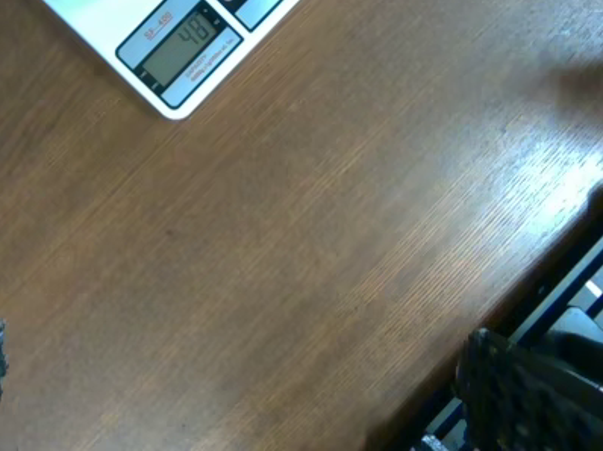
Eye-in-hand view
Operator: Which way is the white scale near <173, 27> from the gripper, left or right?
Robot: The white scale near <173, 27>? left.
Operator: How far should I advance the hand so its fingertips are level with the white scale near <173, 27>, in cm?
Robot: The white scale near <173, 27>: 27 cm.
